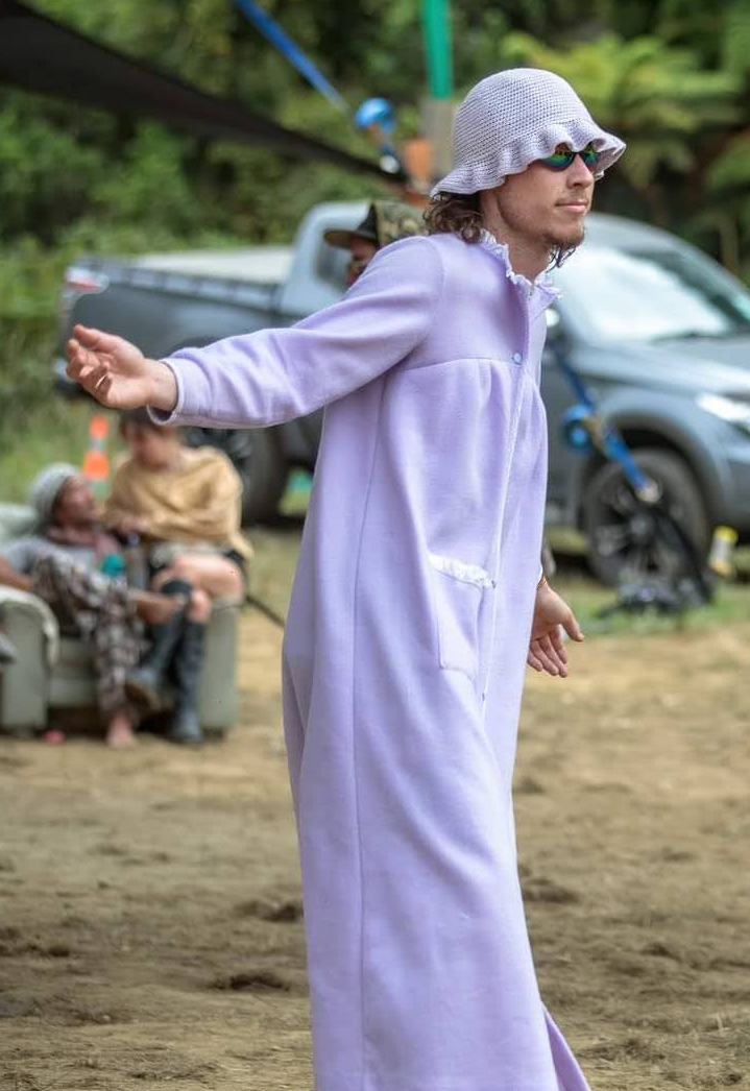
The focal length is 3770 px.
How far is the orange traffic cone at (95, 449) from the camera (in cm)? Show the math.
Endpoints: (97, 414), (97, 492)
True span ≈ 39.4 cm
Span in the image = 492 - 414 = 78 px
Depth = focal length × true span / span in the image = 3770 × 39.4 / 78 = 1904.3 cm
